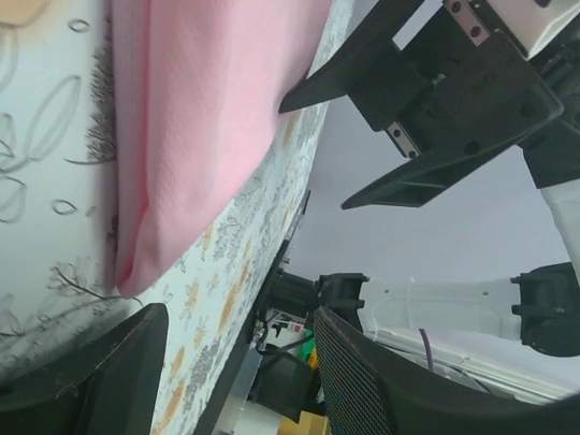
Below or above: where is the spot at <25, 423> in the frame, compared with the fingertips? Below
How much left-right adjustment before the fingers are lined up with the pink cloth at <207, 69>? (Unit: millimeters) Left: 7mm
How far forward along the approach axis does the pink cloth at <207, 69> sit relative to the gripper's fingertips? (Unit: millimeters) 25mm
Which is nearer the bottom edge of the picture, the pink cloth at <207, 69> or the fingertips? The fingertips
